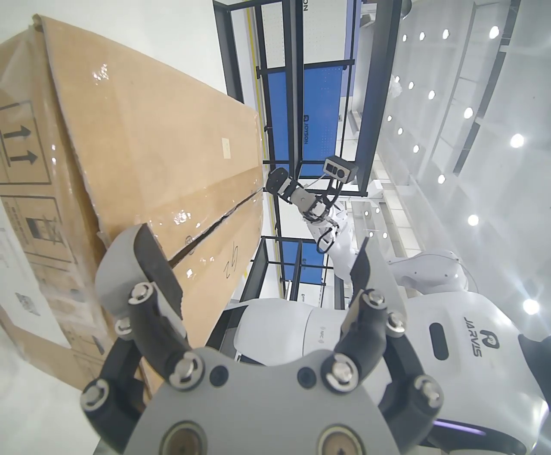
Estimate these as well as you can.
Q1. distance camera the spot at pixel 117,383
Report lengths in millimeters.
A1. Approx. 63 millimeters.

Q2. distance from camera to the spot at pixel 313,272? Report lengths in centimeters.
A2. Approx. 359.8 centimeters.

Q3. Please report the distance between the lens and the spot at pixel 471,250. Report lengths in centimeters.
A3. Approx. 379.8 centimeters.

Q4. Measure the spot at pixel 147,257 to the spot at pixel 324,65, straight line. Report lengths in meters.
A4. Approx. 3.053 meters.

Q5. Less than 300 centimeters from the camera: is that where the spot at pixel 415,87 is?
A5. No.

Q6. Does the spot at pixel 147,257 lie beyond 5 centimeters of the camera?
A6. Yes.

